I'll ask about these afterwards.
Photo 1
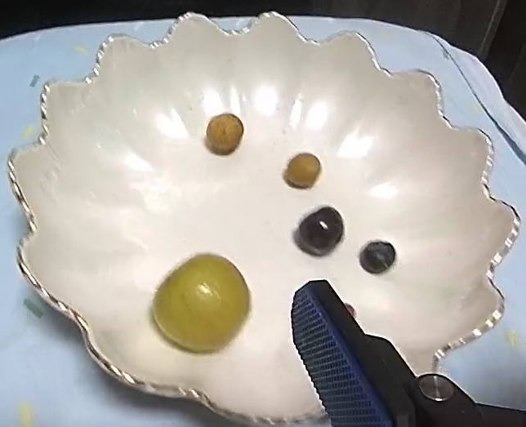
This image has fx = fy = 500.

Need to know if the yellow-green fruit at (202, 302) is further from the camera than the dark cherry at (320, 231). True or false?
False
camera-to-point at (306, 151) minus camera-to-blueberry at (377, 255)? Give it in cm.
Close to 6.0 cm.
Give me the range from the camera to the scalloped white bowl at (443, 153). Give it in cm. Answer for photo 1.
Around 31.9 cm.
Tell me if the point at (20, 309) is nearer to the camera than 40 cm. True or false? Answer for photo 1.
True
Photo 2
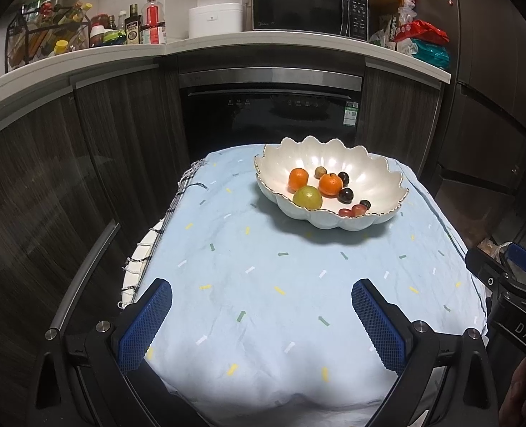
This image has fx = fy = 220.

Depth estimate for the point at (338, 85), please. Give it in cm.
55.6 cm or so.
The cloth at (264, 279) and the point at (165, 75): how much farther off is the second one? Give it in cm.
About 28.1 cm.
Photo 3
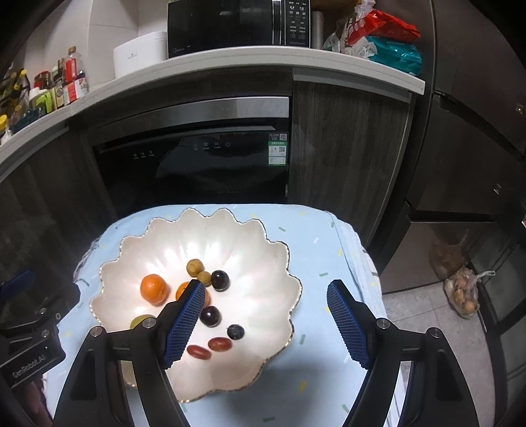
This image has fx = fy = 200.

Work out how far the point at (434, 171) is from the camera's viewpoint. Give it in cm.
37.0 cm.
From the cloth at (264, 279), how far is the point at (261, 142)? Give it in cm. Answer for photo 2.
Close to 54.4 cm.
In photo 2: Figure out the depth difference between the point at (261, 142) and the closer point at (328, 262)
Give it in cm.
41.9 cm more distance.
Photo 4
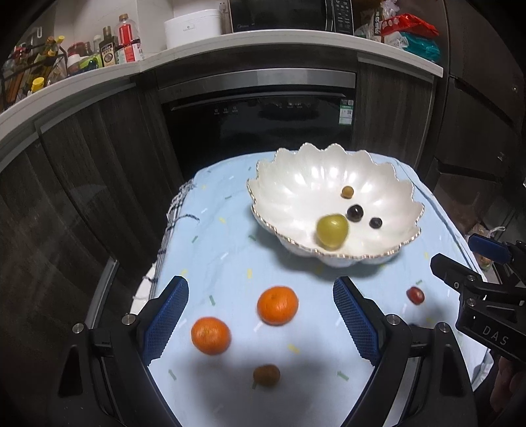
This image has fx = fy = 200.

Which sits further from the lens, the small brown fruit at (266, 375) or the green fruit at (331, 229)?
The farther one is the green fruit.
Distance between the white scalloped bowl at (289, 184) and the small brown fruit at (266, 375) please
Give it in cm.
It's about 30.8 cm.
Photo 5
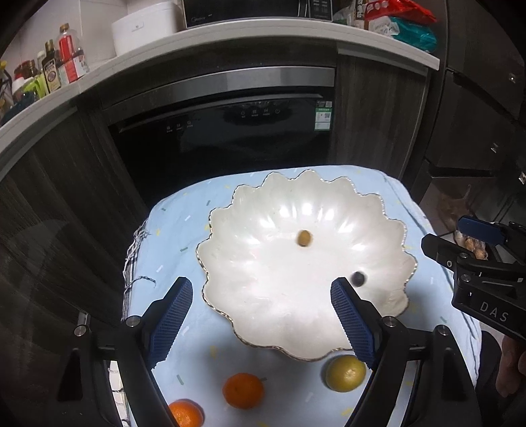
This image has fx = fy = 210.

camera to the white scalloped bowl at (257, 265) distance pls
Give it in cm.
29.1 cm or so.
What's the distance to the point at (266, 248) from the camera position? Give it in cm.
The depth is 31.0 cm.
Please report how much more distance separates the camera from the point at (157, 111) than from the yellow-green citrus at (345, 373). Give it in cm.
Estimated 24.8 cm.
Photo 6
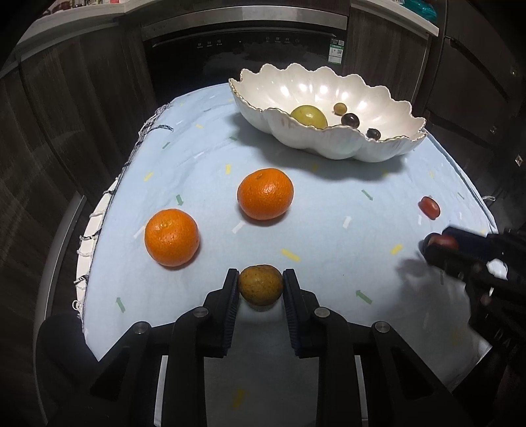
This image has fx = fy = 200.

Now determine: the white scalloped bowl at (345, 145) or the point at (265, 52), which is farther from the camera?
The point at (265, 52), I'd say.
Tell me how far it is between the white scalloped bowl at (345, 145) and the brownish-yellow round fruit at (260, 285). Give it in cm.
Approximately 14.1 cm.
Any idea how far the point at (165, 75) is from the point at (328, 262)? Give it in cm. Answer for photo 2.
approx 69.8 cm
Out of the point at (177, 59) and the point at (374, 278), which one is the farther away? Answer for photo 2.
I think the point at (177, 59).
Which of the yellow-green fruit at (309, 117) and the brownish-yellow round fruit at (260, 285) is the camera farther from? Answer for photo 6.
the yellow-green fruit
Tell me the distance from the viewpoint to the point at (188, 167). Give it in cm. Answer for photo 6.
21.2 cm, roughly.
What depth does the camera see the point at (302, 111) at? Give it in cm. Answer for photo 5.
Roughly 45.7 cm from the viewpoint.
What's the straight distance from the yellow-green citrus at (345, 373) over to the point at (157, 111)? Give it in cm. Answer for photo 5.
Roughly 58.2 cm.
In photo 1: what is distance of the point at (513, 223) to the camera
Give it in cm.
25.9 cm or so.
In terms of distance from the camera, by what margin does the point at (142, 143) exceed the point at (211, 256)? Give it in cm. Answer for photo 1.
It's 7.7 cm deeper.
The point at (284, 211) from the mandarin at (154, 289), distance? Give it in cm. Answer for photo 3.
Just about 28.7 cm.
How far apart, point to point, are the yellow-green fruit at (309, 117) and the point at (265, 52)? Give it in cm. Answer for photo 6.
About 41.9 cm.
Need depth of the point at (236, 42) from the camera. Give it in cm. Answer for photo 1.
Looks like 34.9 cm.
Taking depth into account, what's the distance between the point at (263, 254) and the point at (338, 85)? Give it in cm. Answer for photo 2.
They're about 56.2 cm apart.
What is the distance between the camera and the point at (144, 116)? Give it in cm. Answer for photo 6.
It's roughly 50.1 cm from the lens.
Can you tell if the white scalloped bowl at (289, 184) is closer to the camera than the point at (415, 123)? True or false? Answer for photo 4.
True
